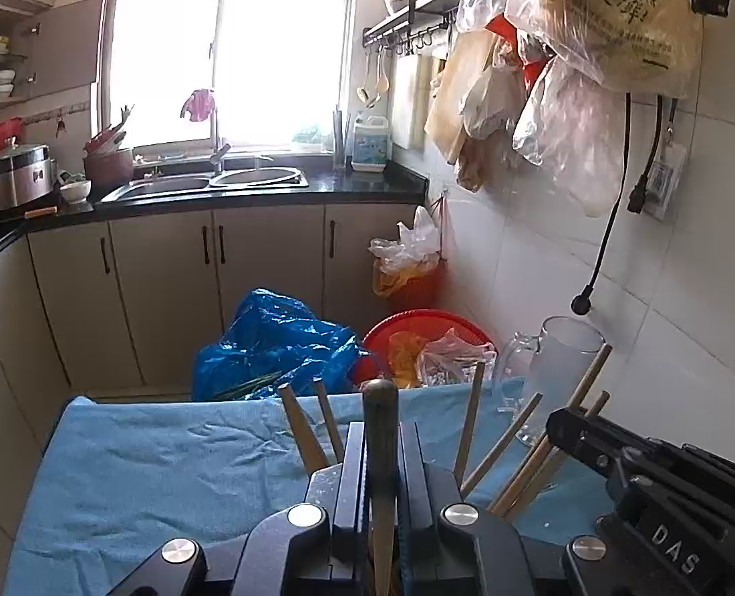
Operator: The blue plastic bag near (279, 350) from the red basin near (419, 337), distance?
A: 46.8 cm
B: 16.4 cm
C: 23.2 cm
D: 33.0 cm
Robot: D: 33.0 cm
Operator: Which one is more in the foreground, the blue cloth near (152, 470) or the blue plastic bag near (279, 350)?
A: the blue plastic bag
B: the blue cloth
Robot: B: the blue cloth
Operator: Compare the point at (191, 9) with the red basin near (419, 337): which one is closer to the camera?
A: the point at (191, 9)
B: the red basin near (419, 337)
Robot: B: the red basin near (419, 337)
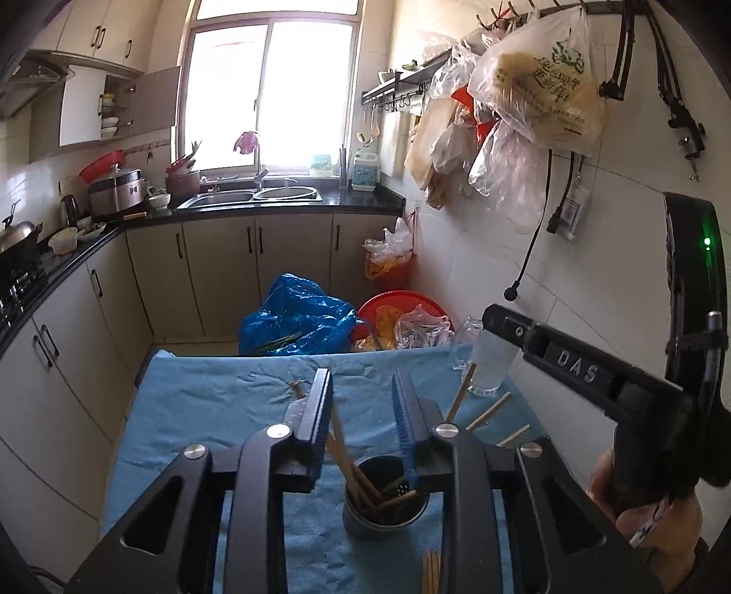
Operator: The blue cloth near (206, 411) from the dark utensil holder near (386, 503), distance?
A: 30.5 cm
B: 16.7 cm
Robot: A: 30.5 cm
Operator: Which one is more in the foreground, the blue cloth near (206, 411) or the dark utensil holder near (386, 503)?
A: the blue cloth
B: the dark utensil holder
Robot: B: the dark utensil holder
Operator: Compare the point at (217, 287) with the point at (414, 102): which one is closer to the camera?
A: the point at (414, 102)
B: the point at (217, 287)
Robot: A: the point at (414, 102)
